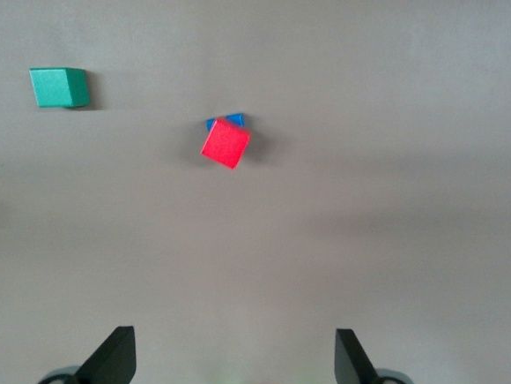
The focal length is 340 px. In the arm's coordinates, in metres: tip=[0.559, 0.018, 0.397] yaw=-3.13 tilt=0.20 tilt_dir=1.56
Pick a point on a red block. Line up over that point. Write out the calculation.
Red block: pixel (228, 139)
Where the gripper would land: (253, 172)
Offset right in the picture: about -0.029 m
Offset up in the picture: about 0.062 m
Picture right, in the arm's axes = (cos(yaw), sin(yaw)) = (cos(-3.13), sin(-3.13)) = (-1.000, -0.012)
Picture up, in the arm's axes = (-sin(yaw), cos(yaw)) = (0.012, -1.000)
Move = offset right * picture right + offset up * picture up = -0.029 * (-1.000, -0.012) + 0.062 * (0.012, -1.000) = (0.030, -0.062) m
Goal = tip + move = (0.559, 0.018) + (0.030, -0.062) = (0.589, -0.044) m
Distance to move = sqrt(0.030^2 + (-0.062)^2) = 0.069 m
Lined up before the move (within 0.02 m)? 0.069 >= 0.02, so no
